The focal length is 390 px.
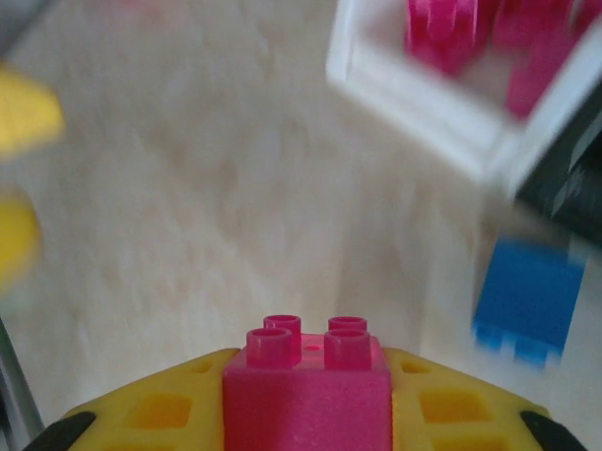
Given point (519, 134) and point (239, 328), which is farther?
point (239, 328)

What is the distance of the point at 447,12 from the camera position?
0.18 metres

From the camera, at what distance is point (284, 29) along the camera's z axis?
11.19 inches

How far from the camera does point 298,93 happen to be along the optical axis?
0.26m

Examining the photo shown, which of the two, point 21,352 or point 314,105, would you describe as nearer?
point 314,105

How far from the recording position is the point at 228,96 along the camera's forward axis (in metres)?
0.28

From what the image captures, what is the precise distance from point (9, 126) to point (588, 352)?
0.27 m

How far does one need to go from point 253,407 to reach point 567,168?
142mm

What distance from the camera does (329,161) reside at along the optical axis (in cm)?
23.7

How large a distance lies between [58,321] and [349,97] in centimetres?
26.0

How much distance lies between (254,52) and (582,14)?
0.20 meters

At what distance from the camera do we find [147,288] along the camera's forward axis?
0.851 feet

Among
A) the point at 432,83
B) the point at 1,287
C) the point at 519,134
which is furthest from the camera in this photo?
the point at 1,287

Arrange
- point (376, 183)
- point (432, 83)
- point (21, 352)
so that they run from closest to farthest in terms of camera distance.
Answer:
point (432, 83) < point (376, 183) < point (21, 352)

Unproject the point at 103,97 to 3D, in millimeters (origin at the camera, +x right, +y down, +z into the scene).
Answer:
(-175, -113, 339)

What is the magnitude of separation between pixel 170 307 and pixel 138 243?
2.27 inches

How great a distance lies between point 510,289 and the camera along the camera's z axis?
0.15 metres

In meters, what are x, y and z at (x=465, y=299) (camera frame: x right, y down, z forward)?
(0.080, 0.036, 0.187)

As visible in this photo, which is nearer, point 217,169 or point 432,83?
point 432,83

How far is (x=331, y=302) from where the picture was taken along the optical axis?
8.31 inches

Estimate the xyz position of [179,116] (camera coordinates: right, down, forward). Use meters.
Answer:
(-0.094, -0.084, 0.297)

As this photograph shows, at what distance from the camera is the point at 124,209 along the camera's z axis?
28.9 centimetres

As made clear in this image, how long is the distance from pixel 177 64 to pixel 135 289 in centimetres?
18.5
